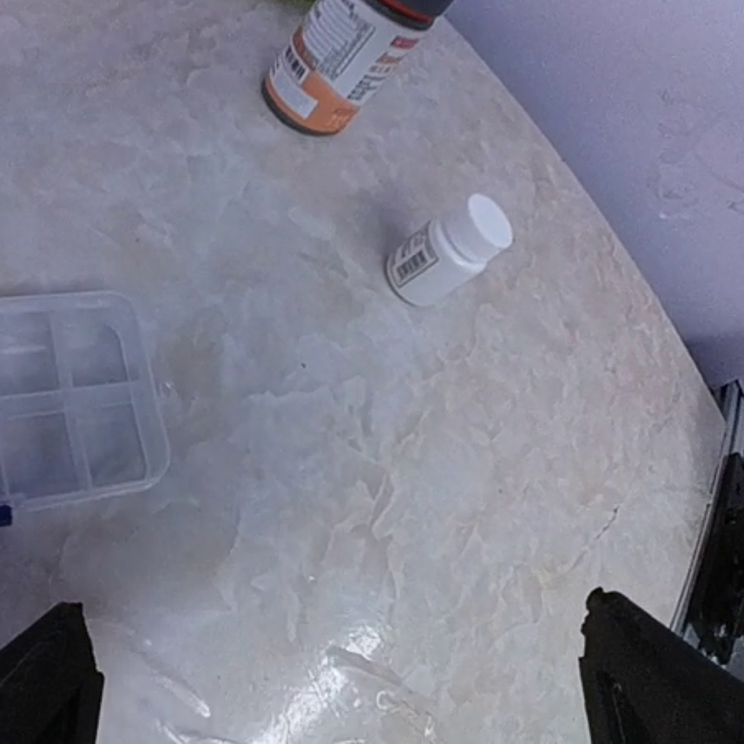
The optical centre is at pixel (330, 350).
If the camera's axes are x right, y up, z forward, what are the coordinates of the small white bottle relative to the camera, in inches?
(2.2, 1.8, 9.9)
